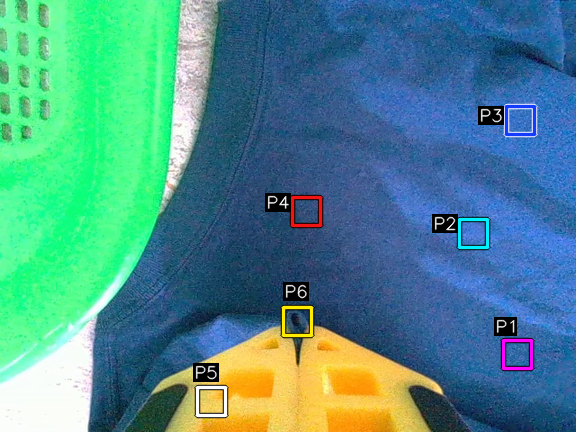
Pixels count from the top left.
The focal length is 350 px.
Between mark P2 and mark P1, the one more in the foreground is mark P2.
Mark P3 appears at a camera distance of 21 centimetres.
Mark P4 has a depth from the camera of 19 centimetres.
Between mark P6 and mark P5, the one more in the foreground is mark P5.
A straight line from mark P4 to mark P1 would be 23 centimetres long.
